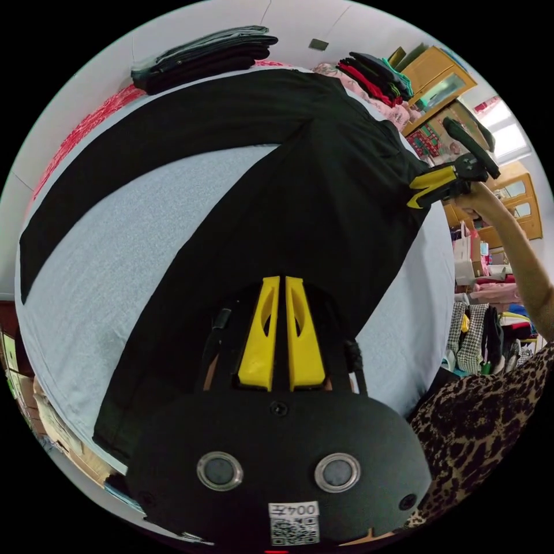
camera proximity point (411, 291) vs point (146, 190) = point (146, 190)
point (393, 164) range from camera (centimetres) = 22.0
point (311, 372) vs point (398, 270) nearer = point (311, 372)
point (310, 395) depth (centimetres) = 5.0
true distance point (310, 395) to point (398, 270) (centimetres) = 21.3
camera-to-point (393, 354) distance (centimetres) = 17.0
